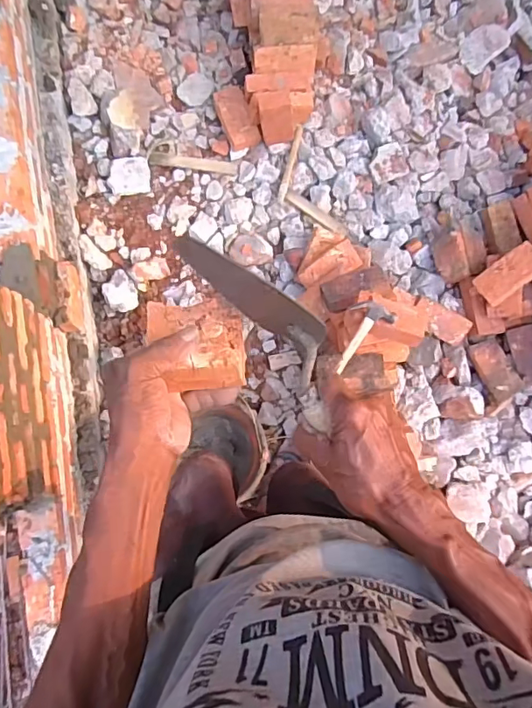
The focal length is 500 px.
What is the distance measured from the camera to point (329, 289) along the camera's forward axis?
1181 millimetres

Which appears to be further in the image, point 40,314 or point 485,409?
point 485,409

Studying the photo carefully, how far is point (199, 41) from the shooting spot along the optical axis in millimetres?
1400

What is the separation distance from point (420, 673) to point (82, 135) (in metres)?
1.443

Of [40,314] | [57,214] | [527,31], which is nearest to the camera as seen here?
[40,314]

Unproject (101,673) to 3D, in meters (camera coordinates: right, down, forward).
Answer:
(-0.108, 0.210, 0.330)

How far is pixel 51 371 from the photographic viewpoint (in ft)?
3.648

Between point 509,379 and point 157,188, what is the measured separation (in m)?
1.049

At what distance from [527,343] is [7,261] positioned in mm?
1237

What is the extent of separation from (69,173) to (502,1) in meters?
1.325

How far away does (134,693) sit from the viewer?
0.335 m

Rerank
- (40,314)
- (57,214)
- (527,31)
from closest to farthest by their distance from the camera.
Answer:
(40,314)
(57,214)
(527,31)

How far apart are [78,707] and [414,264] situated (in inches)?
49.21

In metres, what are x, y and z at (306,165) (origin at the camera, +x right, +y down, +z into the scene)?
(0.110, -0.509, 1.357)

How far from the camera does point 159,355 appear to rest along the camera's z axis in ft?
1.285

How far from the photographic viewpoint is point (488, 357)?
4.231ft

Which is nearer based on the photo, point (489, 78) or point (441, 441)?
point (441, 441)

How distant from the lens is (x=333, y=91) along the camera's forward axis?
142.0cm

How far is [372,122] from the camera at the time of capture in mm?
1360

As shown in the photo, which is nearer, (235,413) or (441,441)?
(235,413)

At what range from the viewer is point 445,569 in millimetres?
357

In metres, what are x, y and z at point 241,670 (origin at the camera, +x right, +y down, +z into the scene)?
(-0.012, 0.164, 0.260)

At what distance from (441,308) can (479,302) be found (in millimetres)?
92
